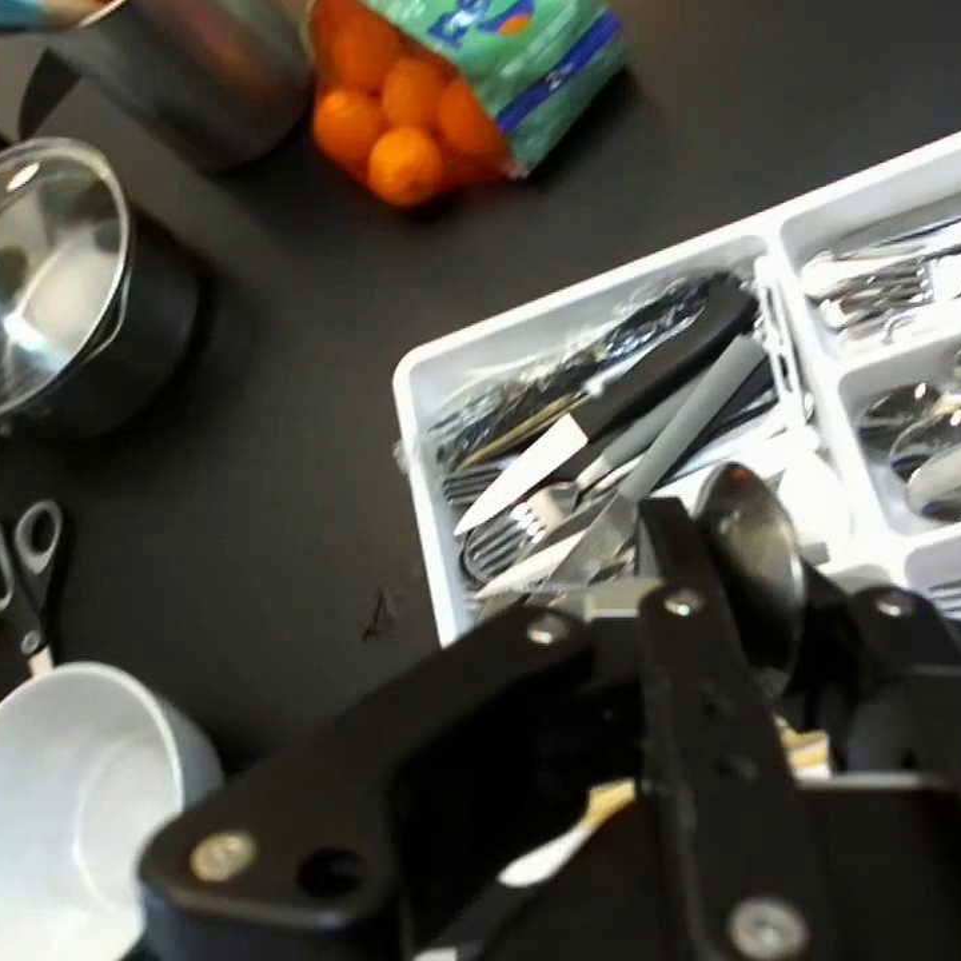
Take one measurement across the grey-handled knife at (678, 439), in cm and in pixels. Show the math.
True size ≈ 16.1 cm
Edge pixels: (564, 589), (755, 341)
Apparent size = √((755 − 564)² + (589 − 341)²) = 313 px
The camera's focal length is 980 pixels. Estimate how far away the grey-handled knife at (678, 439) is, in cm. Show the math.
Depth = focal length × true size ÷ apparent size = 980 × 16.1 ÷ 313 = 50.4 cm
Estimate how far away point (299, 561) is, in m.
0.603
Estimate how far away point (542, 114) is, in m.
0.585
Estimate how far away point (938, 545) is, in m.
0.443
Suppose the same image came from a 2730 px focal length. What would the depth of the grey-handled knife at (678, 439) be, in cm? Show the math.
Depth = focal length × true size ÷ apparent size = 2730 × 16.1 ÷ 313 = 140.4 cm
